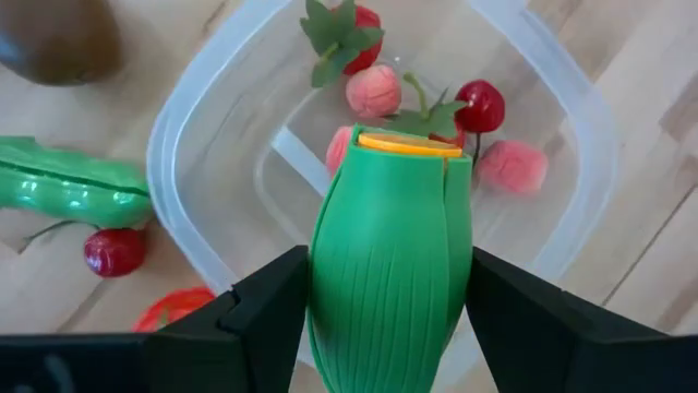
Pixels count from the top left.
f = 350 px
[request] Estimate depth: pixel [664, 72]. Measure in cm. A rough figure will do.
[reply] 21 centimetres from the camera.
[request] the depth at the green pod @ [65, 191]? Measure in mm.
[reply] Estimated at 151 millimetres.
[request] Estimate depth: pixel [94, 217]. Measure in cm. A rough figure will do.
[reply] Depth: 16 centimetres.
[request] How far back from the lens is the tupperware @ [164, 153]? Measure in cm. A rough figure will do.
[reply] Approximately 14 centimetres.
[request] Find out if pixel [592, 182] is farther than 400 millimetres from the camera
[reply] no
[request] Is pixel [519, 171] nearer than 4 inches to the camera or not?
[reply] no
